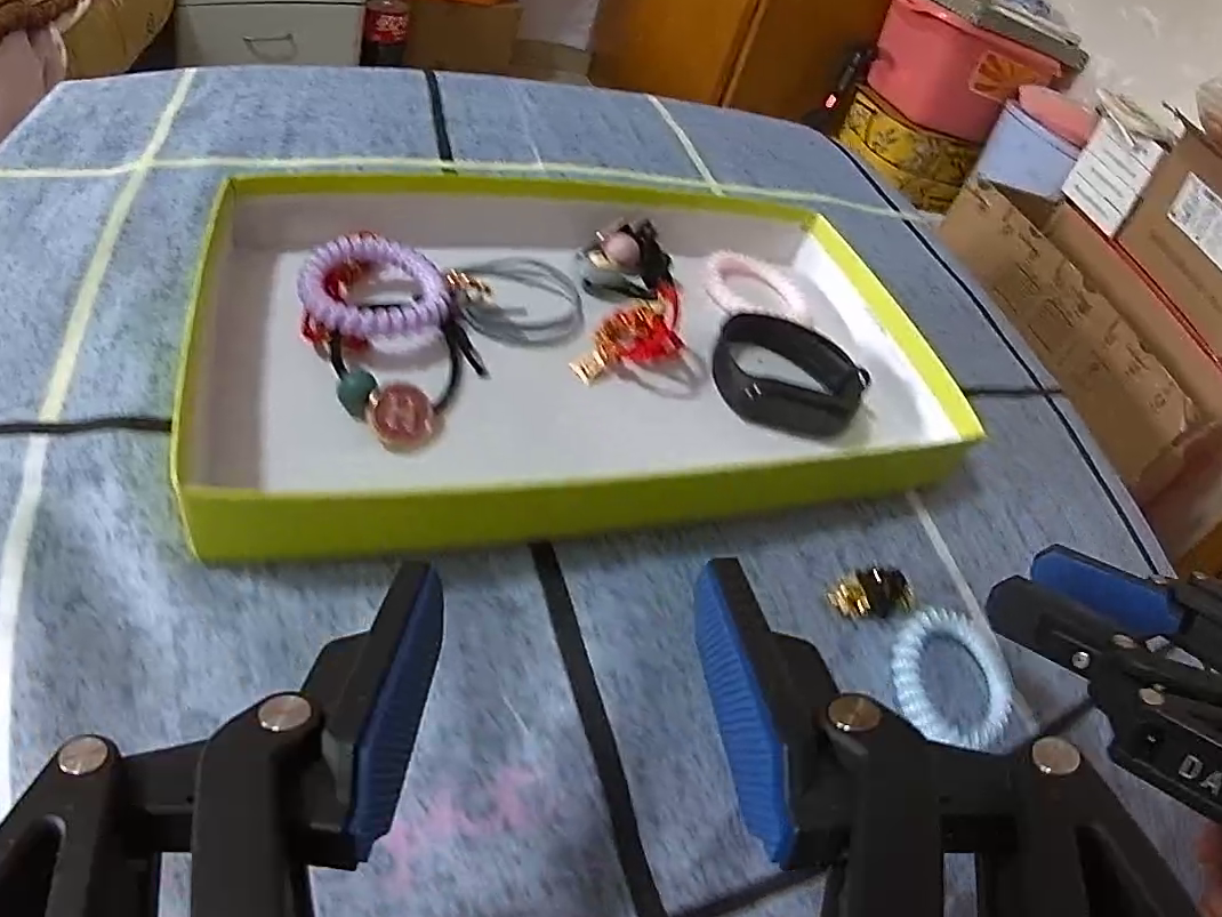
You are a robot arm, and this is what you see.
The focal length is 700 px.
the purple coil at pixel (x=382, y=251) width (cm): 5.2
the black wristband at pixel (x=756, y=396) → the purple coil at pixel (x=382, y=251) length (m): 0.146
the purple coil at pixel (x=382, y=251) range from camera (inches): 9.8
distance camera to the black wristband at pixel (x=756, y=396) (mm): 245
